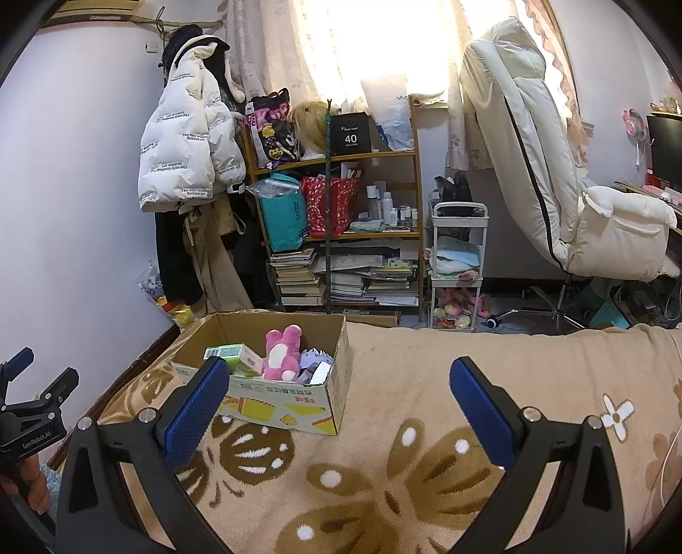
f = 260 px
distance from camera to the surface at (359, 151): 91.2 cm
distance from camera to the surface at (275, 424): 32.7 cm
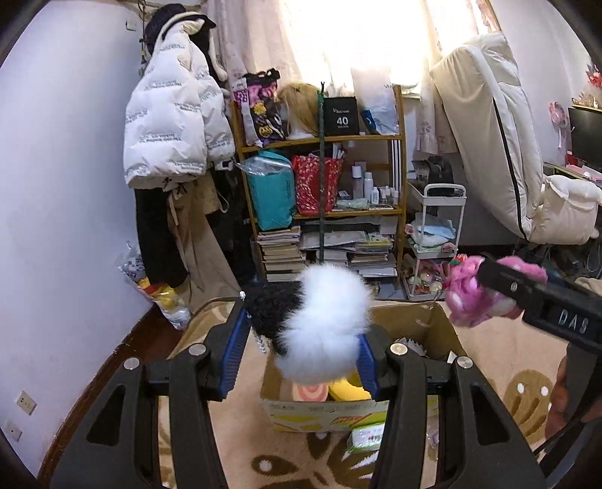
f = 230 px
distance from camera to the surface at (286, 120): 91.5 cm
distance from camera to the surface at (115, 290): 82.9 cm
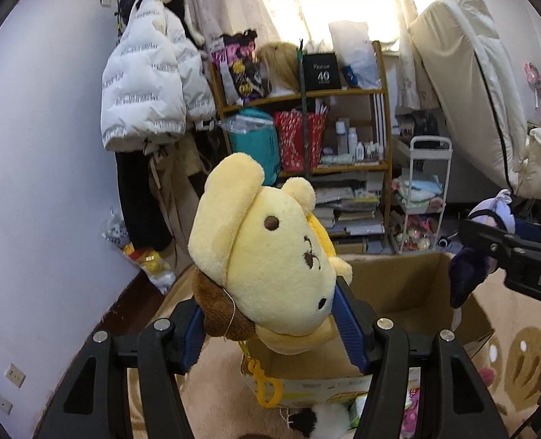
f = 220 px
distance from camera to the surface at (341, 237): 107.0 cm
distance from camera to the surface at (455, 212): 108.0 cm
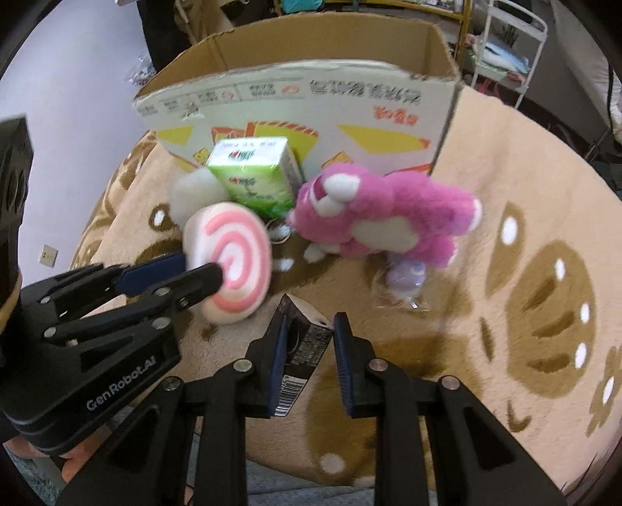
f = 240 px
distance from camera to the surface at (258, 443): 15.4 cm
distance from camera to the surface at (281, 452): 14.8 cm
